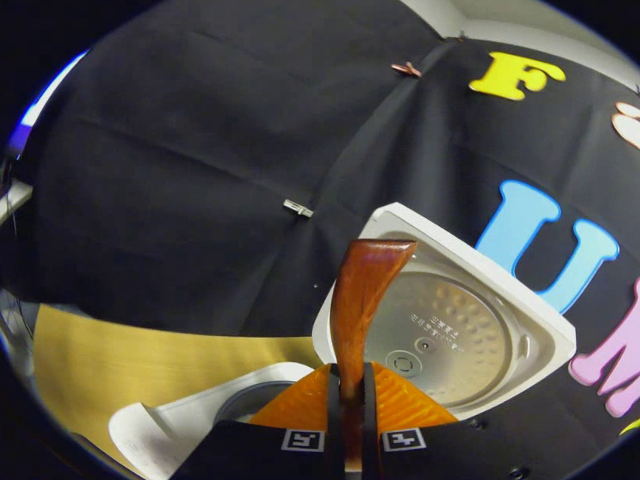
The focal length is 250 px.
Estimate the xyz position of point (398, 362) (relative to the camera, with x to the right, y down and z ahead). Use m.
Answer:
(0.085, 0.158, 0.239)

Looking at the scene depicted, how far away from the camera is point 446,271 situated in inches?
7.43

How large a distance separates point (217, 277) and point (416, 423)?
107.3cm

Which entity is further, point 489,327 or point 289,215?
point 289,215

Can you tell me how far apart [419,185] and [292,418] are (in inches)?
25.54

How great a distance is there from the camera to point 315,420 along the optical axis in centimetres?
7.0

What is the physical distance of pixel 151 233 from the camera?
2.598 feet

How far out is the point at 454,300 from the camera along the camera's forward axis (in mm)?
188

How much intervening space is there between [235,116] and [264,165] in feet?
0.87

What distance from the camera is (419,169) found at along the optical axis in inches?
24.07

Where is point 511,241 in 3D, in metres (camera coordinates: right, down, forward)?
(0.438, -0.003, 0.445)

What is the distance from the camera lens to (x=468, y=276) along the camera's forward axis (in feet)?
0.57

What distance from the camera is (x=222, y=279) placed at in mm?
998

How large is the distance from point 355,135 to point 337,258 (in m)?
0.47

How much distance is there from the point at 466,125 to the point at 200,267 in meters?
1.12

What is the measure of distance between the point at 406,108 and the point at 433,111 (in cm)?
9.1

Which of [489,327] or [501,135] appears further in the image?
[501,135]

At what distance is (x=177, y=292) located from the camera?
920mm

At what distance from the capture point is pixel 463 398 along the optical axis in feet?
0.59

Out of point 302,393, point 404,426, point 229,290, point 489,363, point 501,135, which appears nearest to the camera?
point 404,426

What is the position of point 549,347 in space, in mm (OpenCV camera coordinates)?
(186, 99, 116)

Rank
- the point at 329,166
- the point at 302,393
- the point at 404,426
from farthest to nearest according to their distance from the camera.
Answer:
the point at 329,166 > the point at 302,393 > the point at 404,426

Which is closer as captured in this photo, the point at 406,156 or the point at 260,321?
the point at 406,156
